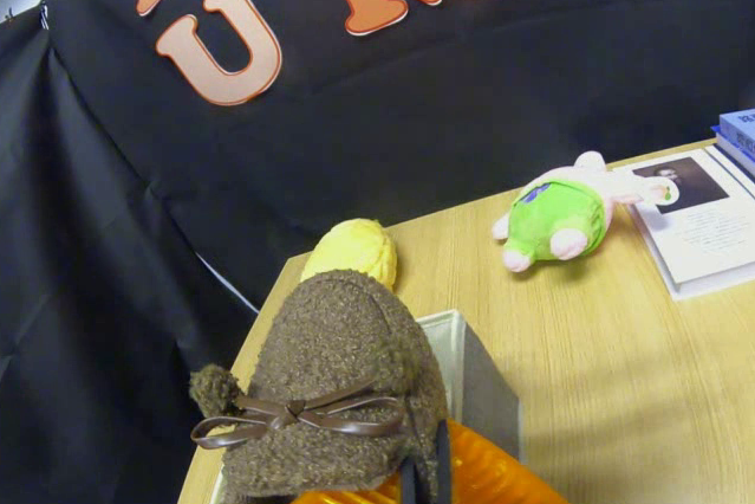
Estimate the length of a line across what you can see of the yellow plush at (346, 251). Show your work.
Actual size ≈ 13.1 cm
Endpoints: (314, 249), (397, 255)
Size in pixels = √((397 - 314)² + (255 - 249)²) = 83 px
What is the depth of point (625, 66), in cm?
54.1
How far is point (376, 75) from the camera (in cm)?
63.1
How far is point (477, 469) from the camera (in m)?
0.10
